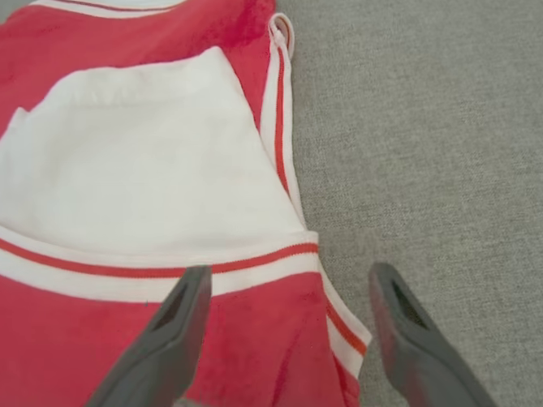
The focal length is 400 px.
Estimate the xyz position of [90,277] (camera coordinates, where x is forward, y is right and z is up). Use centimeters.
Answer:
(15.8, -7.1, -2.9)

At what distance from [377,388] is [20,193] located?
167mm

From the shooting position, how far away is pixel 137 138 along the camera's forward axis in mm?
191

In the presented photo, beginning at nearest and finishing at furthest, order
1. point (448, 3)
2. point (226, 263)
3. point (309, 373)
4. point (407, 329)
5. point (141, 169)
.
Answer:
point (407, 329) → point (309, 373) → point (226, 263) → point (141, 169) → point (448, 3)

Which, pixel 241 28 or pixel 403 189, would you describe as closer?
pixel 403 189

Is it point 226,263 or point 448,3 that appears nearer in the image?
point 226,263

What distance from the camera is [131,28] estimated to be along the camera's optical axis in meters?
0.239

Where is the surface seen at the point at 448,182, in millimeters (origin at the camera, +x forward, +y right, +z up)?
(158, 71, 9)

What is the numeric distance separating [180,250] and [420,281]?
0.093 m

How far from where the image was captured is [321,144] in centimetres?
17.7

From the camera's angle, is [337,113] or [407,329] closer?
[407,329]

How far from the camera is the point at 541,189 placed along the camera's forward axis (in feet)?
0.493

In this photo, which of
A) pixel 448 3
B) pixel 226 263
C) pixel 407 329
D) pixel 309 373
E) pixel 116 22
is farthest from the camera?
pixel 116 22

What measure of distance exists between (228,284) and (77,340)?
62 mm

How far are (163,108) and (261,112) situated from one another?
0.048 meters

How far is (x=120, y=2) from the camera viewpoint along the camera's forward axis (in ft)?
0.855

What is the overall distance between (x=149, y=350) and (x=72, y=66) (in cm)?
19.9

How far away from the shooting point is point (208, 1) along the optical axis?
8.68 inches

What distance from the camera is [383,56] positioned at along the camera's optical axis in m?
0.200

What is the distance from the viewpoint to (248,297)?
14.2 cm

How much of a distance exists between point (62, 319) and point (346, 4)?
0.207 meters

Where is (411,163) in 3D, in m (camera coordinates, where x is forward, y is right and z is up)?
(0.165, 0.058, 0.017)

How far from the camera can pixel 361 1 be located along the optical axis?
0.227 metres
